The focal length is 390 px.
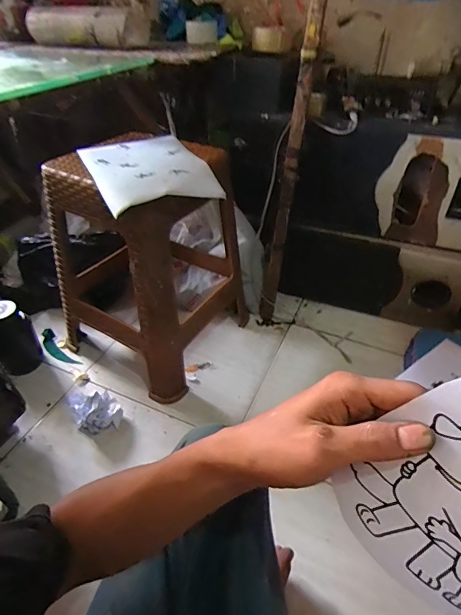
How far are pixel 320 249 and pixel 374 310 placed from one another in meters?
0.229

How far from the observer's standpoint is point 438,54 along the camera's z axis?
0.920m

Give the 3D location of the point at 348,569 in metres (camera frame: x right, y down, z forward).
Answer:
(0.185, 0.411, 0.641)

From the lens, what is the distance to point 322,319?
1108 mm

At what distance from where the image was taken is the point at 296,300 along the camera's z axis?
1154mm

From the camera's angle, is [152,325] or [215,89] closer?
[152,325]

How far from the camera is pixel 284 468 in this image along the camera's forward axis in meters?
0.242

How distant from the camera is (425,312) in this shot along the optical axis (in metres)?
1.026

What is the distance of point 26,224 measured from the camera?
1.362 m

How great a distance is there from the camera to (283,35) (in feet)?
3.181

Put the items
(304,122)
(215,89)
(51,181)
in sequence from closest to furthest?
(51,181) < (304,122) < (215,89)

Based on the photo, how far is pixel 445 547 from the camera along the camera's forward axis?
239 millimetres

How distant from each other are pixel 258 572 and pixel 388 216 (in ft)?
2.551

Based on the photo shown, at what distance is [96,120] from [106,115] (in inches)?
1.50

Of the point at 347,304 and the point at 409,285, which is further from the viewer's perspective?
the point at 347,304

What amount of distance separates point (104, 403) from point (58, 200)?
0.421 m

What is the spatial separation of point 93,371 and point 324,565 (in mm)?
622

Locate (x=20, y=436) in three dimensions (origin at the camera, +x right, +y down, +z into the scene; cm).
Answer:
(-44.1, 26.8, 81.6)

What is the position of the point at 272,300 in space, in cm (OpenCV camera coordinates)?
(11.6, -2.2, 109.9)

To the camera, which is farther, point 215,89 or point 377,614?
point 215,89

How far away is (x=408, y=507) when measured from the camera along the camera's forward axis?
24.9cm

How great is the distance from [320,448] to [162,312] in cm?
57.8

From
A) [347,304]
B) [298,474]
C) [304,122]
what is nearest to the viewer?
[298,474]
